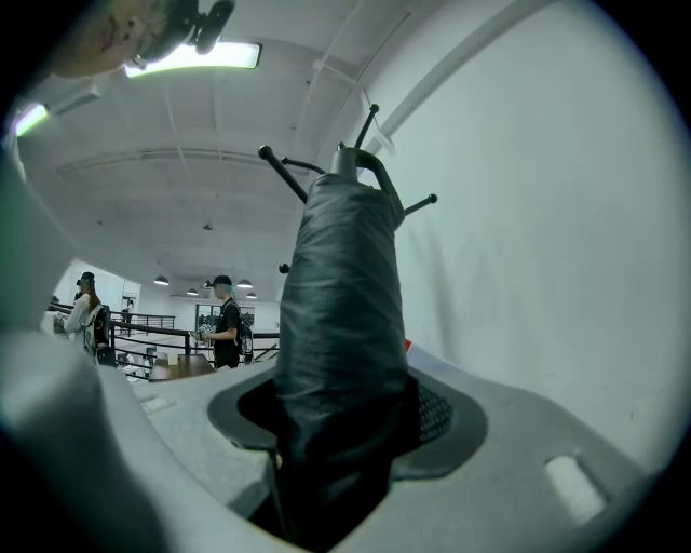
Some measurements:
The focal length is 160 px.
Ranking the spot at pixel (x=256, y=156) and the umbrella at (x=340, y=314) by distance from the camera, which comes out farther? The spot at pixel (x=256, y=156) is farther.
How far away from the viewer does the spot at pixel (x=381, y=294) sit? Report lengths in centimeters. About 8.1 centimeters from the camera.
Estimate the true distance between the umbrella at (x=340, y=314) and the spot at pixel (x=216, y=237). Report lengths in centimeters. Just about 514.4 centimeters.
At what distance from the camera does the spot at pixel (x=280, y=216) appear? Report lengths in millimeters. That's 3662 millimeters.
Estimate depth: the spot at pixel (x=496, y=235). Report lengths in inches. Maybe 12.1 inches.
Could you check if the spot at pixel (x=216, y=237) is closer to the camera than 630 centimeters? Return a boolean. true
